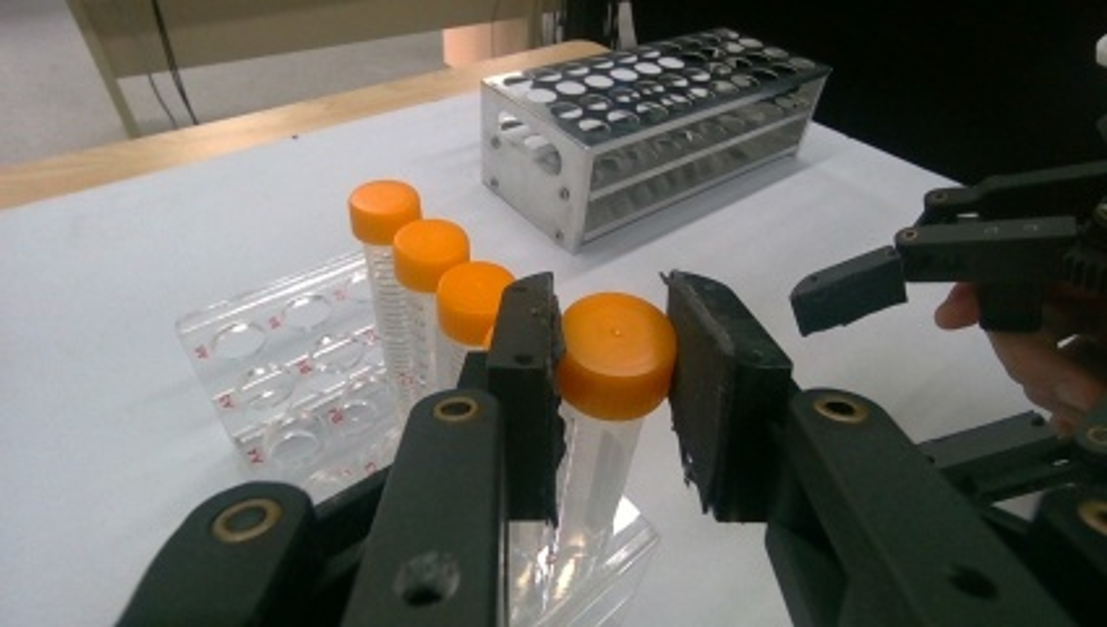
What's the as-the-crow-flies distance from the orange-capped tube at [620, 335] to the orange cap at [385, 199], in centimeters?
9.7 centimeters
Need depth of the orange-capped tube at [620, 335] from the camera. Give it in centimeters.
10.1 centimeters
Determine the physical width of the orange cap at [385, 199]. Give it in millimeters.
19 millimeters
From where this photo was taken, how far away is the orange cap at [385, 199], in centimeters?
16.6 centimeters
